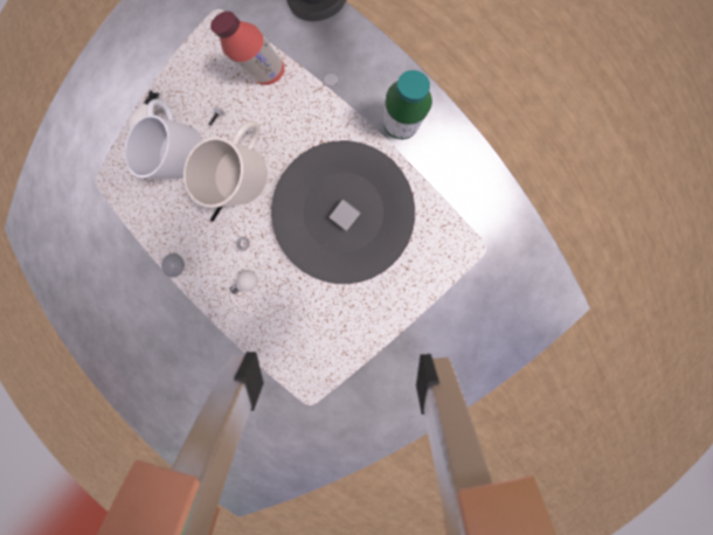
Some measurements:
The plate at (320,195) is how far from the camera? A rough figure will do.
Roughly 42 cm.
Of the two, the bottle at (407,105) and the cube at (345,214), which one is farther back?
It would be the cube.
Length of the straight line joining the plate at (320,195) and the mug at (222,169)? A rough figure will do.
Around 16 cm, point to point.
